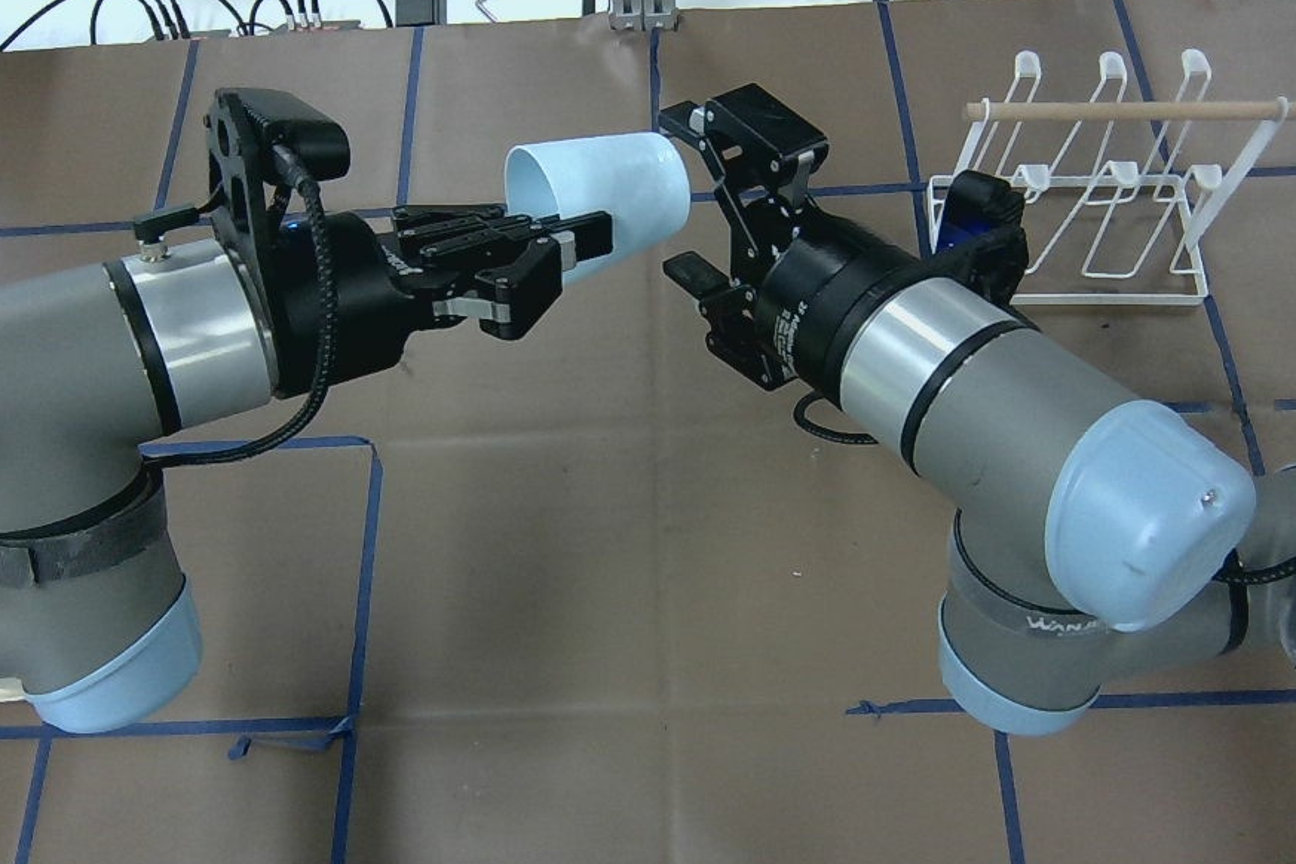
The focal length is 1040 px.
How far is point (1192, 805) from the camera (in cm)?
74.1
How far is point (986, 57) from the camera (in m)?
1.032
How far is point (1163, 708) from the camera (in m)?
0.770
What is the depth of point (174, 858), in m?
0.763
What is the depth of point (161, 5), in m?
1.169
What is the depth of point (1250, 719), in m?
0.765
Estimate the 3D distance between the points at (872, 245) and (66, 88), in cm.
98.9
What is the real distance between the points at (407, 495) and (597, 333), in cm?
22.0
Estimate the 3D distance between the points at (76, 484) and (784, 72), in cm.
82.7
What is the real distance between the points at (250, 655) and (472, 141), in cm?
53.1
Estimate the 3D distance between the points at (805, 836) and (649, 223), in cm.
45.5
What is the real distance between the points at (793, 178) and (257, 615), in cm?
58.3
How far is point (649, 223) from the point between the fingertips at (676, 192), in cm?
2.6
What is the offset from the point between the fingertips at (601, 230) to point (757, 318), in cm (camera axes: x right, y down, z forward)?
7.5, 5.3, -6.1
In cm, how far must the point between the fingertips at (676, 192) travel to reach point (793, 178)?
11.2
